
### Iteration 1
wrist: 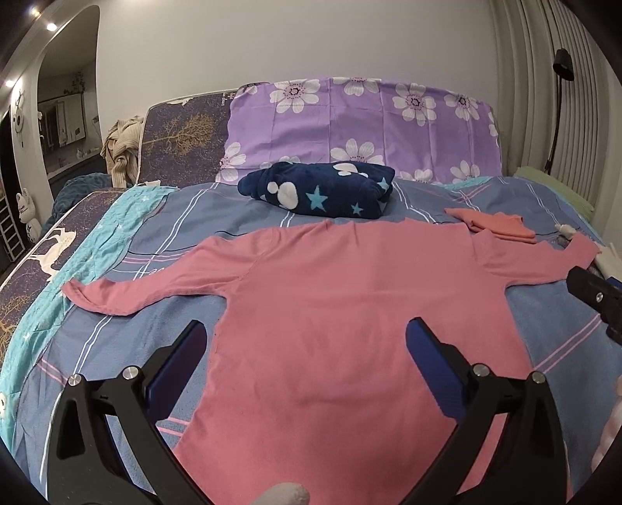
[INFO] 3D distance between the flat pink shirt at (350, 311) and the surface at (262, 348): 10cm
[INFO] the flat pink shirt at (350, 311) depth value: 26cm
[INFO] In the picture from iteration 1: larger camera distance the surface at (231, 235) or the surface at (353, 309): the surface at (231, 235)

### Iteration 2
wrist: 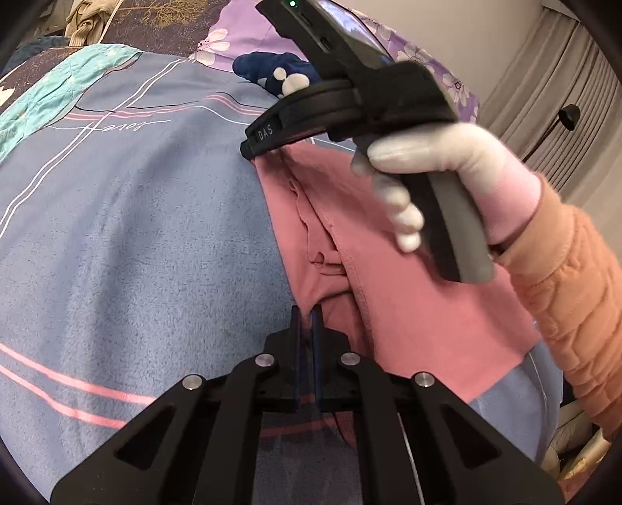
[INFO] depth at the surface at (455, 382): 11cm
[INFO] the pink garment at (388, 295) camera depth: 13cm
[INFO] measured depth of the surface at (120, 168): 13cm

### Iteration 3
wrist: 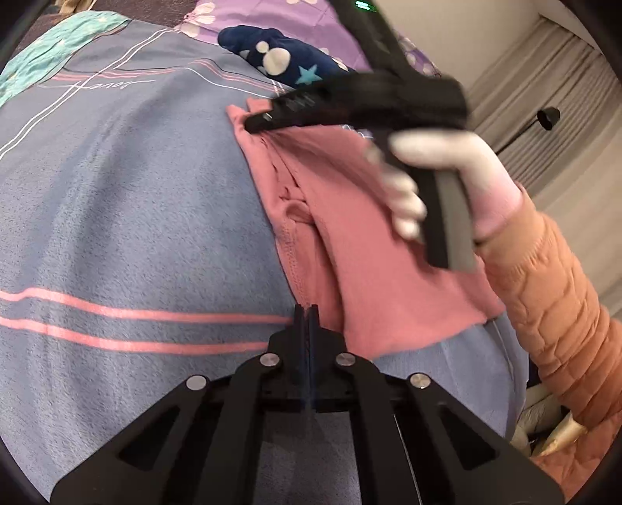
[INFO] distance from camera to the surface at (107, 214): 9cm
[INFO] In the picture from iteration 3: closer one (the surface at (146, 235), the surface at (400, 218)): the surface at (146, 235)
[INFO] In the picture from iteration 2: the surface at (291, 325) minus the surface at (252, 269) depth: -3cm
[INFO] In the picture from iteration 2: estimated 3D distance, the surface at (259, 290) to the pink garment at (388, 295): 7cm
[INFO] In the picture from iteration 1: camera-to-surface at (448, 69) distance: 90cm
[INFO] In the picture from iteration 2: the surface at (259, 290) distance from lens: 12cm
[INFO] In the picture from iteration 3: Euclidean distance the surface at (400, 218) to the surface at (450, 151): 6cm
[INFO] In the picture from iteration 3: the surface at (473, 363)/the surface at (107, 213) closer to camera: the surface at (107, 213)
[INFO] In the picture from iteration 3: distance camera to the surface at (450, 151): 11cm
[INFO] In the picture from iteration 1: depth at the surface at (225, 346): 23cm
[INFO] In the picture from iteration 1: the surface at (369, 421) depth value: 16cm
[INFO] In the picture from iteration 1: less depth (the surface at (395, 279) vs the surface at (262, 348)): the surface at (262, 348)
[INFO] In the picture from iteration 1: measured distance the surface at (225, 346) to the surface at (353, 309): 15cm
